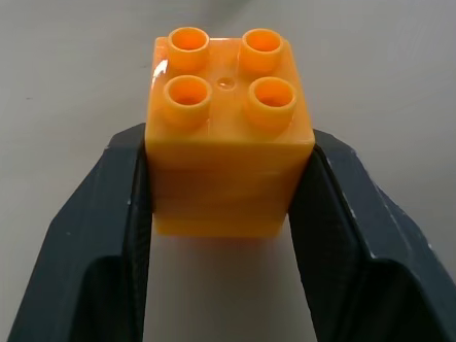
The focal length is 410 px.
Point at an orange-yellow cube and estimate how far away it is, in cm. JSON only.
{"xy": [232, 140], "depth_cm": 7.6}
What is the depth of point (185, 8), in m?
0.167
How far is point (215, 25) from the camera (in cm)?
16.0
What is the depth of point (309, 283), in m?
0.076
